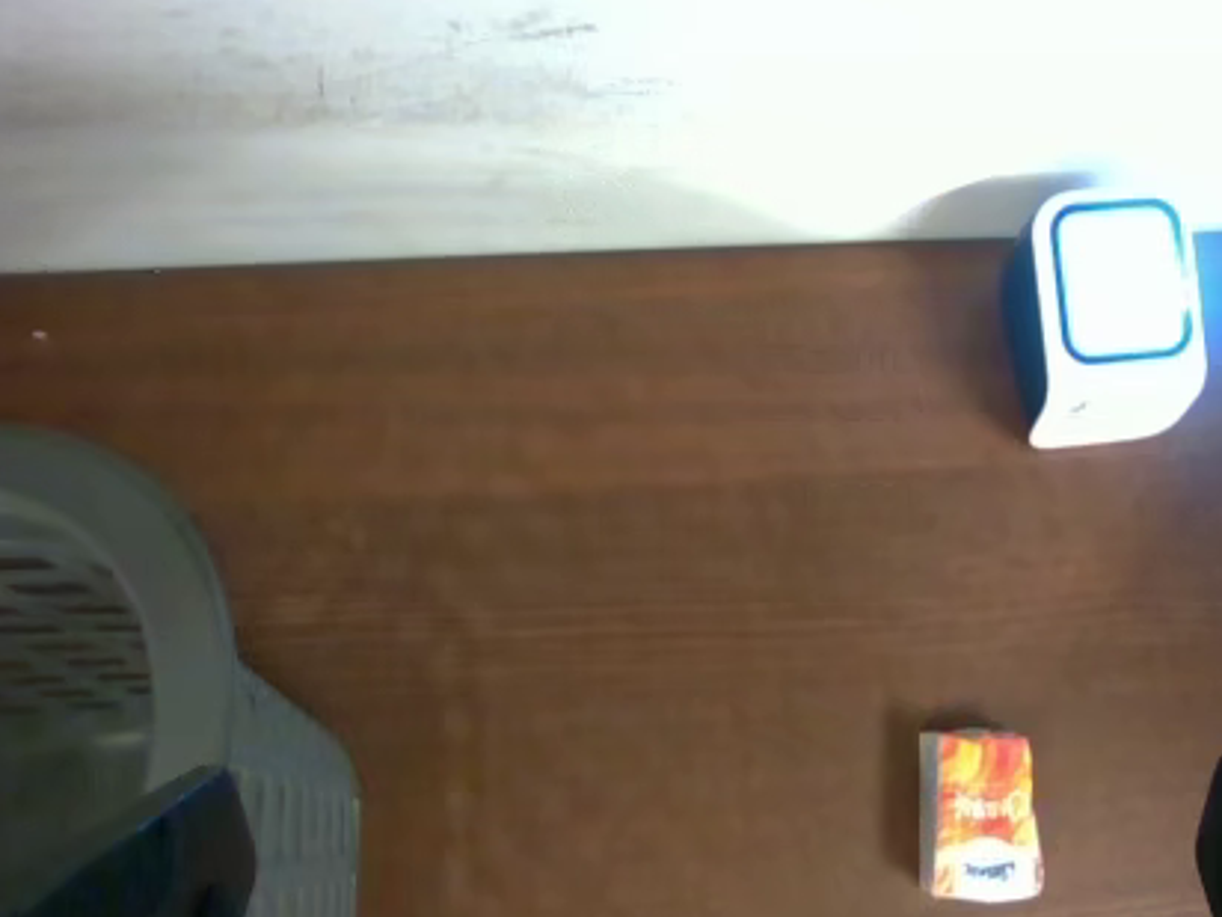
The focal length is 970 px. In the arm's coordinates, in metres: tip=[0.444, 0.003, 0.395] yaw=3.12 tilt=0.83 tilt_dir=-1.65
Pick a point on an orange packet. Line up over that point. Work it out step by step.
Orange packet: at (977, 764)
Where the gripper would land: (676, 846)
Gap right in the image ~ 0.146 m
Gap up in the image ~ 0.038 m
Image right, in the arm's axes = (cos(yaw), sin(yaw)) = (cos(3.12), sin(3.12)) = (-1.000, 0.022)
Image up, in the arm's axes = (-sin(yaw), cos(yaw)) = (-0.022, -1.000)
Move = gap right * image right + gap up * image up = 0.146 * (-1.000, 0.022) + 0.038 * (-0.022, -1.000) = (-0.147, -0.035) m
Target = tip + move = (0.444, 0.003) + (-0.147, -0.035) = (0.297, -0.032) m
Distance to move = sqrt((-0.147)**2 + (-0.035)**2) = 0.151 m
Lined up to begin with (within 0.02 m)? 0.151 >= 0.02, so no
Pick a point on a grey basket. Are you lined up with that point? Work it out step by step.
Grey basket: at (13, 678)
Where the gripper would land: (676, 846)
Gap right in the image ~ -0.277 m
Gap up in the image ~ 0.061 m
Image right, in the arm's axes = (cos(yaw), sin(yaw)) = (cos(3.12), sin(3.12)) = (-1.000, 0.022)
Image up, in the arm's axes = (-sin(yaw), cos(yaw)) = (-0.022, -1.000)
Move = gap right * image right + gap up * image up = -0.277 * (-1.000, 0.022) + 0.061 * (-0.022, -1.000) = (0.276, -0.067) m
Target = tip + move = (0.444, 0.003) + (0.276, -0.067) = (0.720, -0.064) m
Distance to move = sqrt(0.276**2 + (-0.067)**2) = 0.284 m
Lined up (within 0.02 m)? 0.284 >= 0.02, so no
